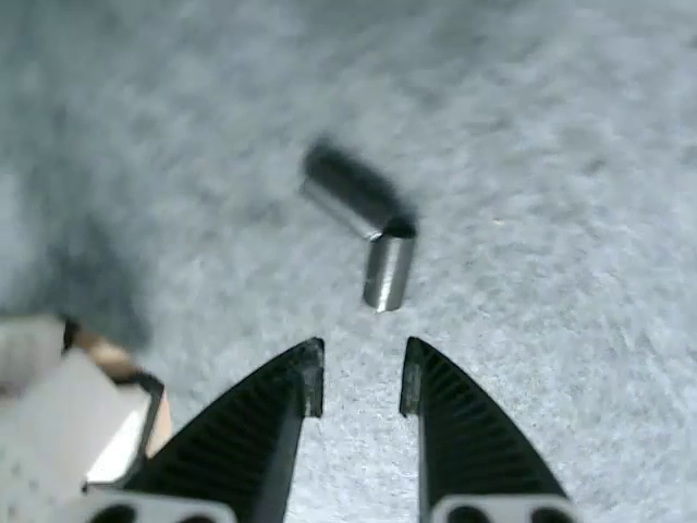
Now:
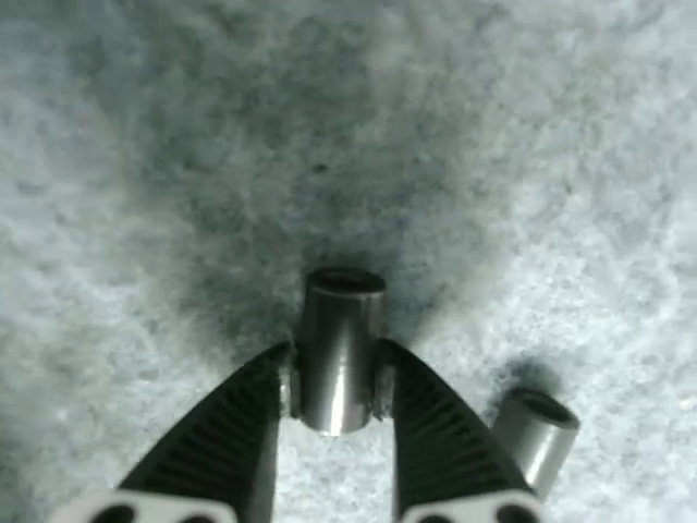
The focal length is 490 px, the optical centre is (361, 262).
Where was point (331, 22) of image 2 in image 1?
out of view
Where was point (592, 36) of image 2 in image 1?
out of view
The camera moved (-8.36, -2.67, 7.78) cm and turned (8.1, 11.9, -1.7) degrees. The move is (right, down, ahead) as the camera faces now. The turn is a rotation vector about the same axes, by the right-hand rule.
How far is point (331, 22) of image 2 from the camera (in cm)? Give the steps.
Match in image 1: out of view, so can't triangulate
Estimated depth ≈ 11.3 cm
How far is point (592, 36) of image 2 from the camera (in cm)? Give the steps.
Match in image 1: out of view, so can't triangulate
Estimated depth ≈ 11.9 cm
